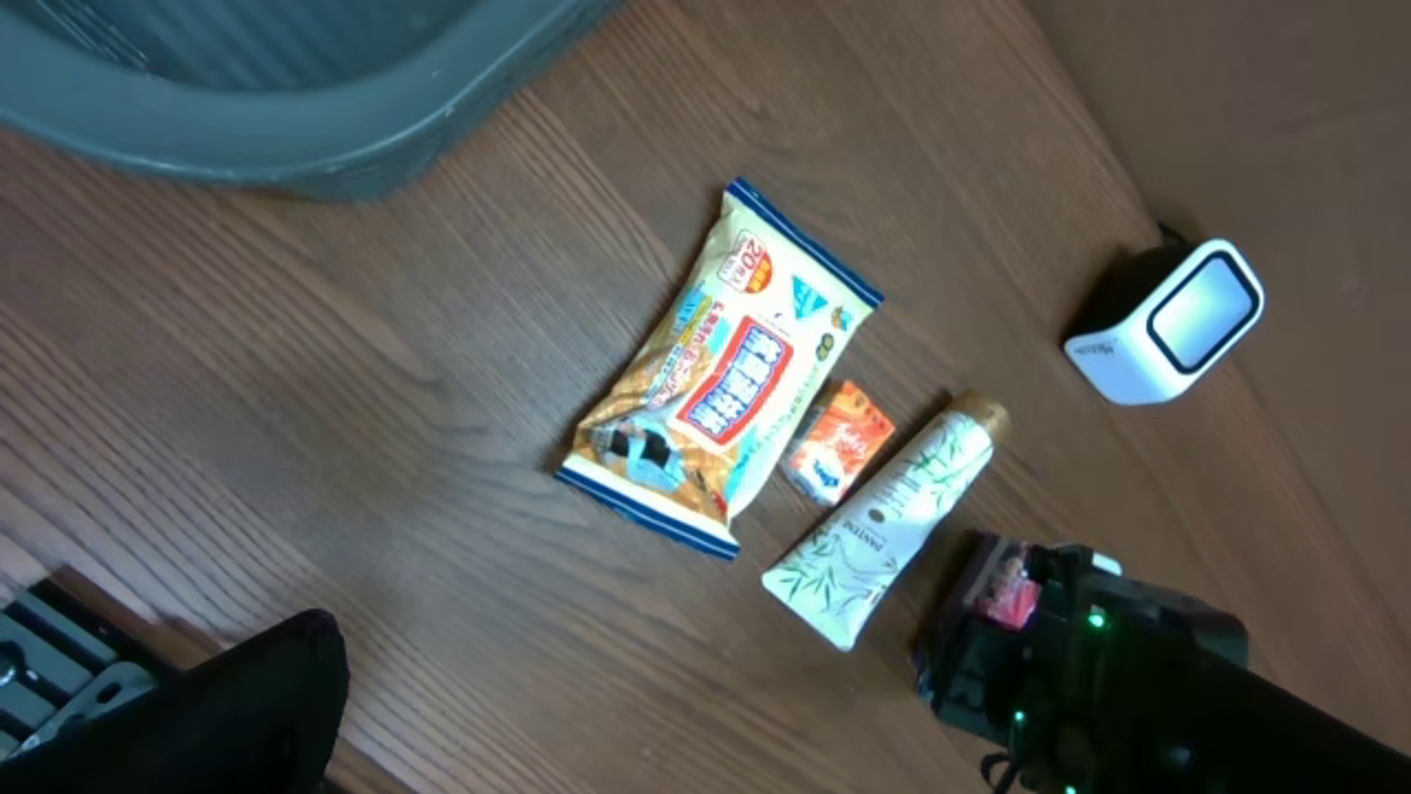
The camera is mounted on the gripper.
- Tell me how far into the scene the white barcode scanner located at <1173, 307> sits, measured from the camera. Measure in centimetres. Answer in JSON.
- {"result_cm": 55.0}
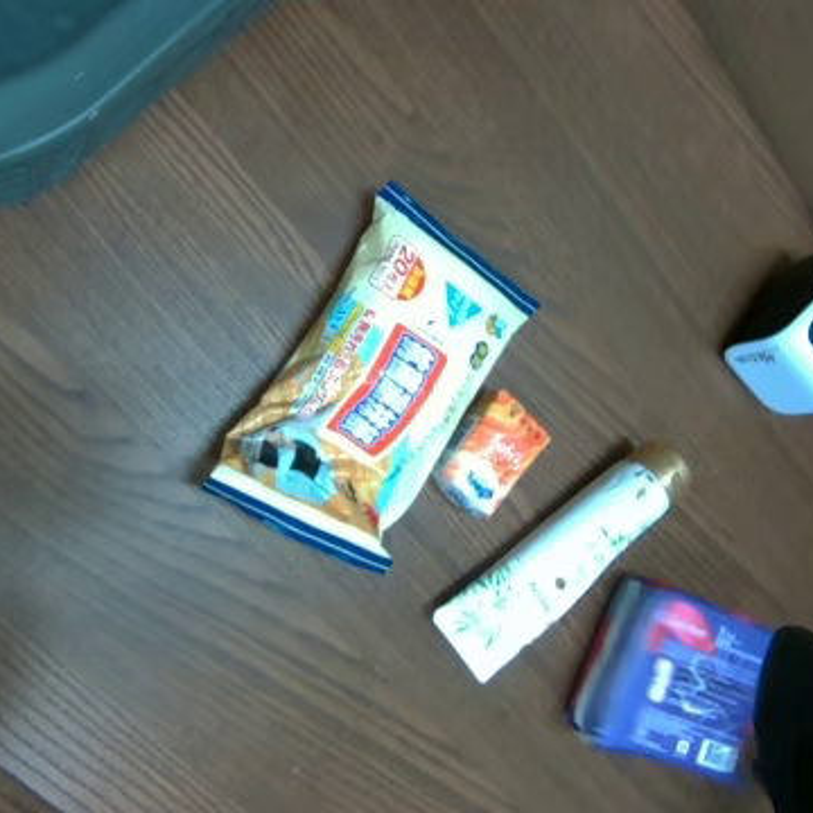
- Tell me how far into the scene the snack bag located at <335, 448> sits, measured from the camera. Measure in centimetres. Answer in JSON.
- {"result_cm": 46.3}
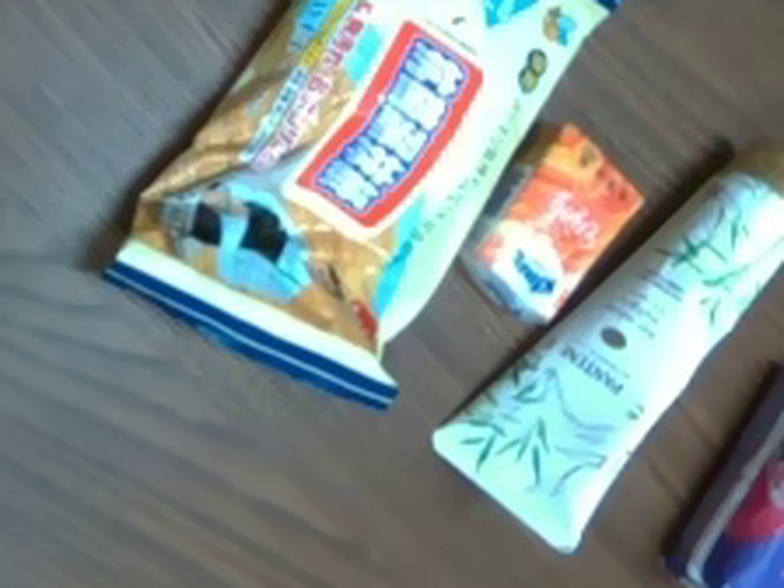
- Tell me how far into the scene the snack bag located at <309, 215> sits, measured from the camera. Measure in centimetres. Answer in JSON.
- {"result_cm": 46.3}
